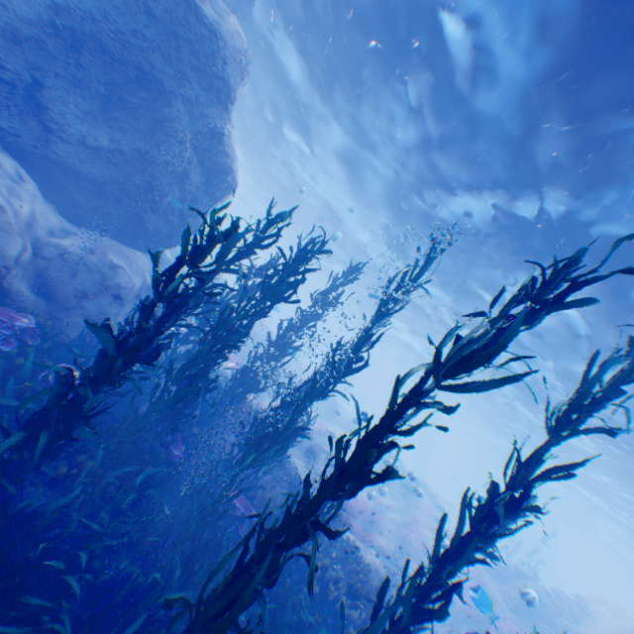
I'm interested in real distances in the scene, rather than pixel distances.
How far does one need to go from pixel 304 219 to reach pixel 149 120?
68.6ft

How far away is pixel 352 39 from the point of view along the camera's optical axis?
9891 mm

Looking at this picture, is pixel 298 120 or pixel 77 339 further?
pixel 298 120

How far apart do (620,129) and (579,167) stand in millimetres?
1241

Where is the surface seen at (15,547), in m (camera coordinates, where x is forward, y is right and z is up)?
(4.47, -4.26, -3.25)

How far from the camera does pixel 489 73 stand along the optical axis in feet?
25.3

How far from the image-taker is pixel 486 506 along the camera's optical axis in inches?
161

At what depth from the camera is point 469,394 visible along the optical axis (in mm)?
34250

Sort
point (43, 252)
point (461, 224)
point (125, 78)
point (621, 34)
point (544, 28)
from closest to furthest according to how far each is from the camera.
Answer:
point (621, 34), point (544, 28), point (43, 252), point (125, 78), point (461, 224)

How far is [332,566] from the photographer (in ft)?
29.3

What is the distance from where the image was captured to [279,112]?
1695cm

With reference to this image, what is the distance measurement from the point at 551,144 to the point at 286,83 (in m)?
11.6

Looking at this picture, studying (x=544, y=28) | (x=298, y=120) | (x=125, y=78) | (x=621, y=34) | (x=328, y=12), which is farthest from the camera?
(x=298, y=120)

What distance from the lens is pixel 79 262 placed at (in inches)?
316

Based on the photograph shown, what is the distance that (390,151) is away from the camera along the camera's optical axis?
12664 mm

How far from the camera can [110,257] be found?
853 cm

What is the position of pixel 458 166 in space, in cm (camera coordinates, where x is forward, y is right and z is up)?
(1071, 477, 507)

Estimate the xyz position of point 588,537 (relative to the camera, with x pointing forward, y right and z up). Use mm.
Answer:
(47531, 40773, -33049)

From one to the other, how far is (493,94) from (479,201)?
12.4 feet

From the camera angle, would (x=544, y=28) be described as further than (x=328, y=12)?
No

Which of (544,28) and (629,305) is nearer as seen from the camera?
(544,28)

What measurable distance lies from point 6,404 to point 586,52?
497 inches

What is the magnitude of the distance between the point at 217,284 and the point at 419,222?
11.7 metres
